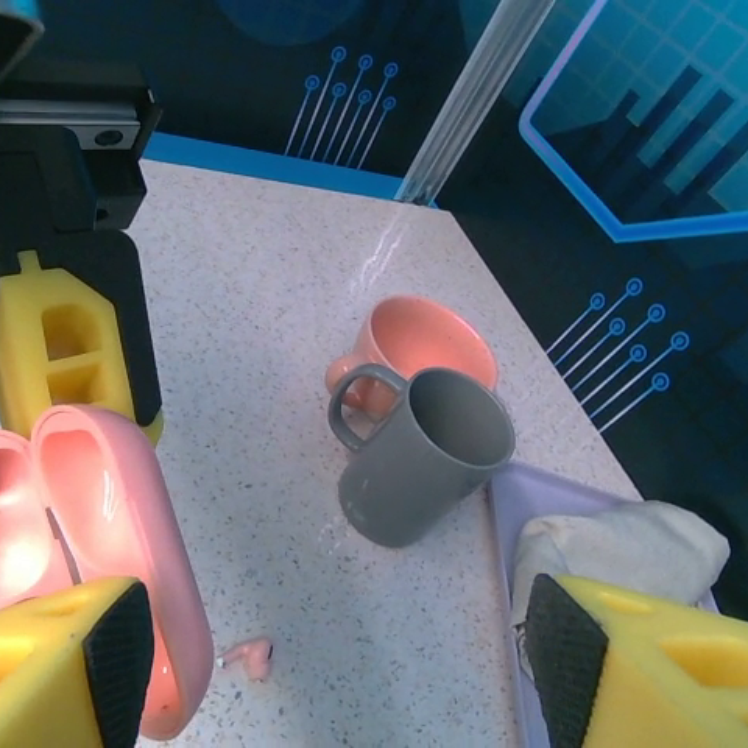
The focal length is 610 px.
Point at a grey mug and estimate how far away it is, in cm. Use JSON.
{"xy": [465, 443], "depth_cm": 42.1}
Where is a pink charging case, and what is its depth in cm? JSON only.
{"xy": [22, 518], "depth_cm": 11.0}
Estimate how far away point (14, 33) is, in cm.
8.6
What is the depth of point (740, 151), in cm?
53.2
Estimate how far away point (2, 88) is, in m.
0.112
